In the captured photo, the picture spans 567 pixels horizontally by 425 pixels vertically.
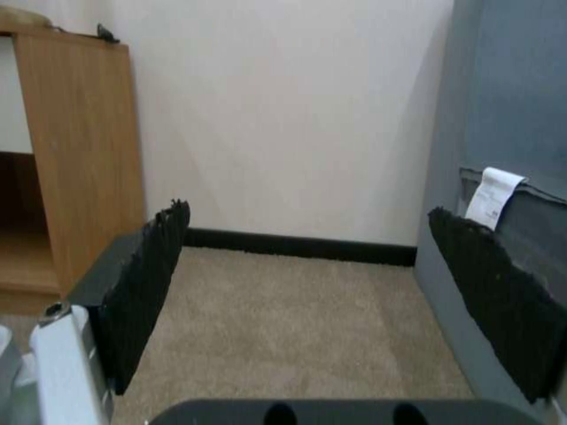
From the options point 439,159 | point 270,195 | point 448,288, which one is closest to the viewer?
point 448,288

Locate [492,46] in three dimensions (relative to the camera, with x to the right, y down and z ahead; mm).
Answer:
(428, -259, 587)

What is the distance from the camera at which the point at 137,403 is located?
1.568 ft

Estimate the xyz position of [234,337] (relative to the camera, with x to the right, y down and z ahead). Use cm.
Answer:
(-10.6, 19.6, 61.0)

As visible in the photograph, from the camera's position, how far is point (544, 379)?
0.073 metres

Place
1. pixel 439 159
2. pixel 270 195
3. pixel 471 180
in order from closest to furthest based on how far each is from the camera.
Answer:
1. pixel 471 180
2. pixel 439 159
3. pixel 270 195

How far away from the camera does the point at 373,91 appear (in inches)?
30.16

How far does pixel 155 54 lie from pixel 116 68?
11.1 cm

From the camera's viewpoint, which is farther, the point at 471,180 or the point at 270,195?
the point at 270,195

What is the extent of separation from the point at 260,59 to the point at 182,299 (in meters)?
0.509

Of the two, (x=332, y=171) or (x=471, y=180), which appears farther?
(x=332, y=171)

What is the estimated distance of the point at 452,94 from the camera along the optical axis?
26.56 inches

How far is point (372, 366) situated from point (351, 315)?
0.427 feet

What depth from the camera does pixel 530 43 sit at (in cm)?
57.7

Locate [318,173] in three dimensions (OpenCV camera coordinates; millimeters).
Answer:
(98, -89, 828)

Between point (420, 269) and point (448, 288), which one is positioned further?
point (420, 269)

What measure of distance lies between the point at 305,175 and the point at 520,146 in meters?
0.493

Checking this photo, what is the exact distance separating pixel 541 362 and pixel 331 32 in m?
0.772

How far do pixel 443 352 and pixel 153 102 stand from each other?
872 mm

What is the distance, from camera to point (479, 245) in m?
0.096

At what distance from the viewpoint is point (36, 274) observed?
2.044 ft

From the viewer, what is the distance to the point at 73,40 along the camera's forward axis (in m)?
0.584

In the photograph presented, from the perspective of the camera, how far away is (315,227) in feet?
2.841
